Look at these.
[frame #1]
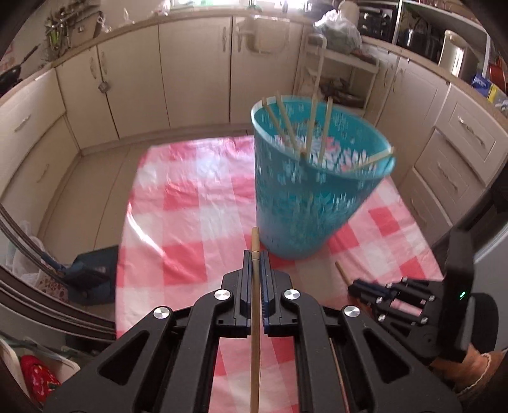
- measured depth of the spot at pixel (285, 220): 0.176 m
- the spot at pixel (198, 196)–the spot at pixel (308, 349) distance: 0.271 m
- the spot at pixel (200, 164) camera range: 0.338 m
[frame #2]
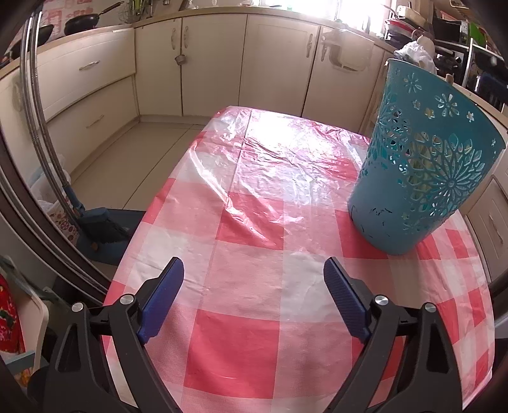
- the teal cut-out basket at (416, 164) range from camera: 0.099 m
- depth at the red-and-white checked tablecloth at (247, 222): 0.166 m
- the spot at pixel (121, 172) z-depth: 0.821 m
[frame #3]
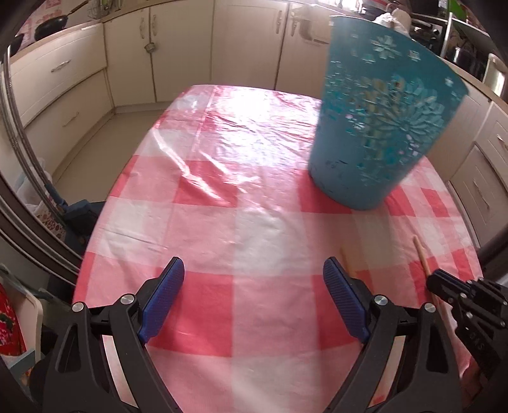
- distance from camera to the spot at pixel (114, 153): 0.809 m
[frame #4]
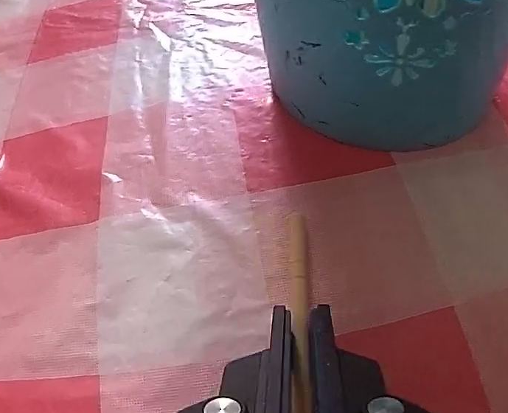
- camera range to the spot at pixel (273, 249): 0.147 m
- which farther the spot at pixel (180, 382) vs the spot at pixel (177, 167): the spot at pixel (177, 167)
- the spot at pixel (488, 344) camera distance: 0.118 m
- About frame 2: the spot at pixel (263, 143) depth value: 0.256 m
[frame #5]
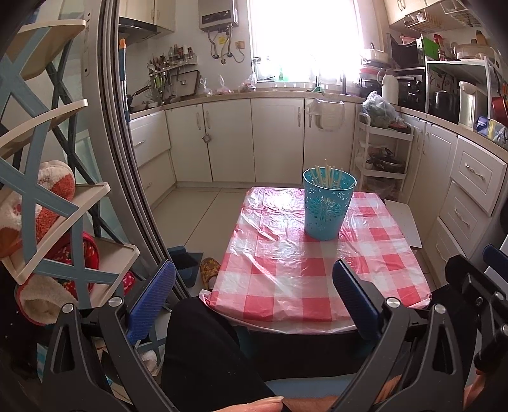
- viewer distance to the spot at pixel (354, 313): 0.076 m
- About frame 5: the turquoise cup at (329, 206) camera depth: 0.419 m
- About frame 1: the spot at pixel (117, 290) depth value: 0.184 m
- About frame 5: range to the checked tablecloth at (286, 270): 0.412 m
